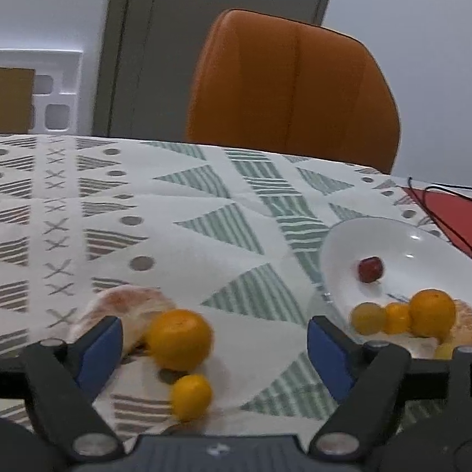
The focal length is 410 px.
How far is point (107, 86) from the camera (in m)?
1.557
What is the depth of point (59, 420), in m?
0.065
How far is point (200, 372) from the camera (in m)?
0.244
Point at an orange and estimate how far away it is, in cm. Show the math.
Pixel: (179, 334)
Endpoints: (145, 340), (212, 340)
Apparent span = 212 - 145 = 67 px
True span ≈ 3.9 cm
Distance = focal length · true span / apparent span = 410 · 3.9 / 67 = 23.9 cm
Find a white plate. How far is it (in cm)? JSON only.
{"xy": [417, 259], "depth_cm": 37.1}
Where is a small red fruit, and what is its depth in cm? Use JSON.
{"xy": [371, 269], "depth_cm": 33.6}
